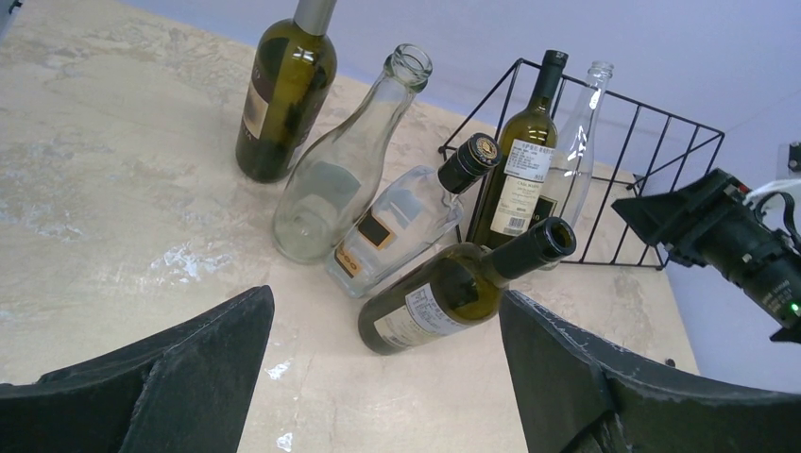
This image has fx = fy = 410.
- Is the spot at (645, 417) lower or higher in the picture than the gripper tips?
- Lower
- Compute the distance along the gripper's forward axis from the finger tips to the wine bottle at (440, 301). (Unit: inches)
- 4.1 inches
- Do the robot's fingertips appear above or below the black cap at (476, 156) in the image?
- Below
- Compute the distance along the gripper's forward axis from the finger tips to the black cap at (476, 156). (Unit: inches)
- 6.2 inches
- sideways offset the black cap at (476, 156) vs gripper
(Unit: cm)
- 5.9 centimeters right
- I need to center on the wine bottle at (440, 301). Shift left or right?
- Right
